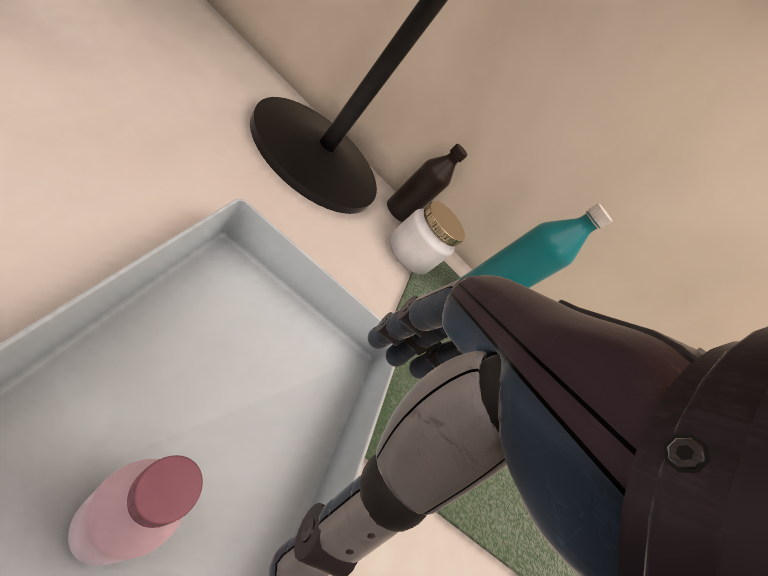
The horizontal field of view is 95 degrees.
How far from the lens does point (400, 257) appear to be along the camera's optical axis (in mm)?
602

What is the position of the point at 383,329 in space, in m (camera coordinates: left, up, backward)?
(0.000, -0.020, -0.167)

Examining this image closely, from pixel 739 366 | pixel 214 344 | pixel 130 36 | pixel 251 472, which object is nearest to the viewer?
pixel 739 366

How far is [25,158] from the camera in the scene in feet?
1.004

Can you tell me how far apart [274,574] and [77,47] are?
565 mm

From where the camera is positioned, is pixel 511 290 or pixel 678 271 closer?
pixel 511 290

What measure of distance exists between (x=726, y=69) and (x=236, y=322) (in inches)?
29.09

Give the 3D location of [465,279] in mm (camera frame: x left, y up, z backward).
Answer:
(-27, 3, -115)

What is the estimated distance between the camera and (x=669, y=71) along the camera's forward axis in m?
0.521

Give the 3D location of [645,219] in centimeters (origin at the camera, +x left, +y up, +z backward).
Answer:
(-47.5, 12.4, -64.1)

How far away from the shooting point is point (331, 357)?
1.337 feet

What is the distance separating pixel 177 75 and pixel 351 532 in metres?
0.603

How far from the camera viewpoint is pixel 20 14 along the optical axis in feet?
1.234

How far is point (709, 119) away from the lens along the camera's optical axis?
0.539m

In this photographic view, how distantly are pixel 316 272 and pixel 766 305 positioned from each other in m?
0.842

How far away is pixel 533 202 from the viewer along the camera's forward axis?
0.680 meters

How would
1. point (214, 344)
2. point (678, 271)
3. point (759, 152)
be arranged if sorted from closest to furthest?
point (214, 344), point (759, 152), point (678, 271)

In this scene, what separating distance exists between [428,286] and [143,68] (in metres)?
0.506

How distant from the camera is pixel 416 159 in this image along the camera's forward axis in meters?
0.697

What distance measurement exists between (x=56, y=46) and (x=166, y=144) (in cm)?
14.2

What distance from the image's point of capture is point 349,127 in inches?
22.19

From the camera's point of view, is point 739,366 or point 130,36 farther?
point 130,36
